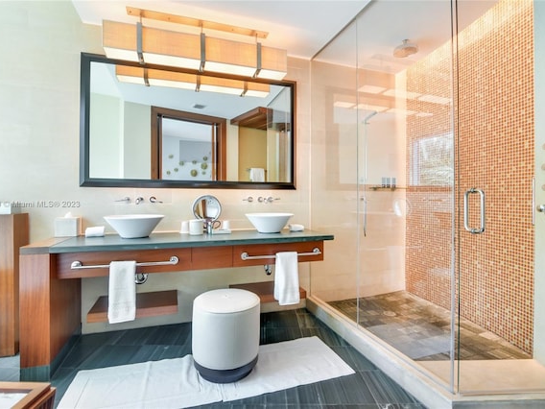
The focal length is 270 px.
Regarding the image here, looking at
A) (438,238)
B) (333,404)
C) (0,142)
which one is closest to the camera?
(333,404)

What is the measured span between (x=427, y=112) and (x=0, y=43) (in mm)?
3678

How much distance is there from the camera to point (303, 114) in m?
2.83

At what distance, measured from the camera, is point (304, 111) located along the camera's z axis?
2835mm

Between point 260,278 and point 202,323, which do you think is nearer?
point 202,323

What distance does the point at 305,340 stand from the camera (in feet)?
7.24

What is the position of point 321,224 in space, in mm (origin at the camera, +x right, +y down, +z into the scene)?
(515, 206, 2833)

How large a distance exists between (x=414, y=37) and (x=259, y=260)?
2.44 metres

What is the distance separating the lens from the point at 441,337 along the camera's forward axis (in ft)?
6.58

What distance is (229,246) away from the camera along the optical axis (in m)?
1.99

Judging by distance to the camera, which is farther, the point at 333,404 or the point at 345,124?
the point at 345,124

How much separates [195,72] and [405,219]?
2566mm

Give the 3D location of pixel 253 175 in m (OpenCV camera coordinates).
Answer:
(-0.18, -0.29, 2.61)

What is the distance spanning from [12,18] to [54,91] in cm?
57

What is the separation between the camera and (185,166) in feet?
7.81

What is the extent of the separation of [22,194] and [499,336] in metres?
3.93

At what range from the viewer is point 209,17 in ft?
7.09

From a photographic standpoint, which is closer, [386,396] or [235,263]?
[386,396]

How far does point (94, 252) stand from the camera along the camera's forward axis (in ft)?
5.57

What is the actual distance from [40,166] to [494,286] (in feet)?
12.6

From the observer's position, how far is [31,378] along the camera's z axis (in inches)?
62.9

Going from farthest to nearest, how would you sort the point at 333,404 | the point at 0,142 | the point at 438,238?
the point at 438,238 → the point at 0,142 → the point at 333,404

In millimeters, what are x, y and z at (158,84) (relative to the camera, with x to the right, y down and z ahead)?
(-992, -1049, 2304)
